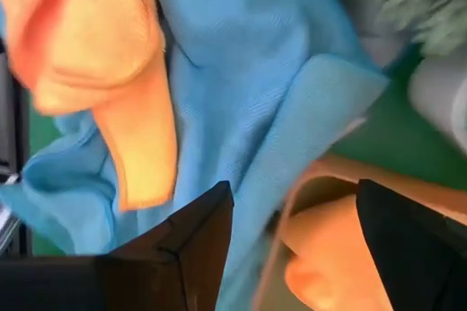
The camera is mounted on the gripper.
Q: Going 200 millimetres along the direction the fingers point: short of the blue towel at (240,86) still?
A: nope
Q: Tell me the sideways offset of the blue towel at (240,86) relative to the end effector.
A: left: 27 millimetres
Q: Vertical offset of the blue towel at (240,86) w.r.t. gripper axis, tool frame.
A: up: 29 millimetres
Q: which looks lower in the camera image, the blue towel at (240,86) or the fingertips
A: the fingertips
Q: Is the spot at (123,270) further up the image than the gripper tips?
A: nope
